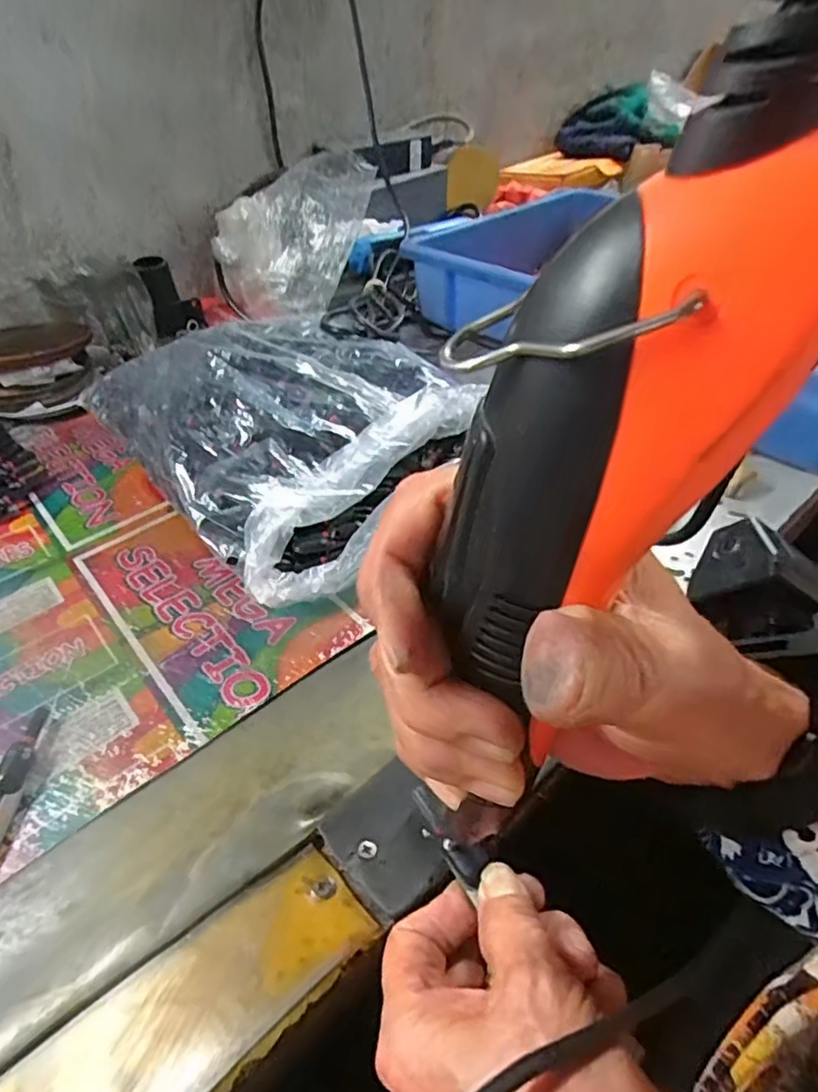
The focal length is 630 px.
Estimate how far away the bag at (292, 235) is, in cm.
62.3
